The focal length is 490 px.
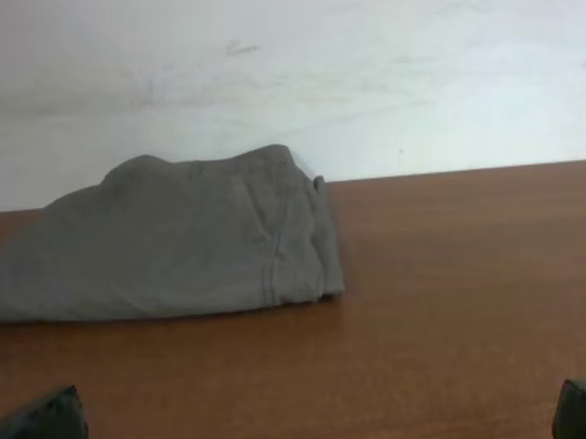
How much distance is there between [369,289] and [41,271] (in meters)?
0.28

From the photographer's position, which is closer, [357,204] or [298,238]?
[298,238]

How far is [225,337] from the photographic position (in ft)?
1.25

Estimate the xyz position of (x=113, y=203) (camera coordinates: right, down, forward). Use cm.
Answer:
(-19.0, -1.7, 52.9)

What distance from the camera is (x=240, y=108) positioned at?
1.949ft

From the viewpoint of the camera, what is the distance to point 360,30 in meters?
0.56

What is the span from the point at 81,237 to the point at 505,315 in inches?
15.33

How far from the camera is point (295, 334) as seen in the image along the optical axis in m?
0.38

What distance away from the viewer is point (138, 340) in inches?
15.32

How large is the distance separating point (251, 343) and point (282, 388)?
5.5 centimetres

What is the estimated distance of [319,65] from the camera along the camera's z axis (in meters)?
0.57

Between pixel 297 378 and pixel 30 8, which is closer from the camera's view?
pixel 297 378

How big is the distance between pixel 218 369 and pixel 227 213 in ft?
0.60

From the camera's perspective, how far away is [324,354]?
356 mm

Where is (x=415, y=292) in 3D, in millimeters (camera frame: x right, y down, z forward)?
(106, 63, 411)

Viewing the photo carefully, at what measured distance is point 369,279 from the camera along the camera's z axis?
0.43 metres

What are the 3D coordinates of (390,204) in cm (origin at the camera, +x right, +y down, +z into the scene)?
(11.4, -1.7, 56.4)

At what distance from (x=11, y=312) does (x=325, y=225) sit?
284mm

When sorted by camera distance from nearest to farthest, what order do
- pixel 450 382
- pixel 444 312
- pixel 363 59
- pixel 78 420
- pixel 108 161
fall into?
pixel 78 420, pixel 450 382, pixel 444 312, pixel 363 59, pixel 108 161

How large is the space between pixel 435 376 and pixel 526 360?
0.07 m

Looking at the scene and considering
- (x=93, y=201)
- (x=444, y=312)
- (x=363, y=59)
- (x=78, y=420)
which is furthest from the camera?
(x=363, y=59)

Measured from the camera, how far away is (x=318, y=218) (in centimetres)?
49.6

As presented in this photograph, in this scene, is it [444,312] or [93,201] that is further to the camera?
[93,201]
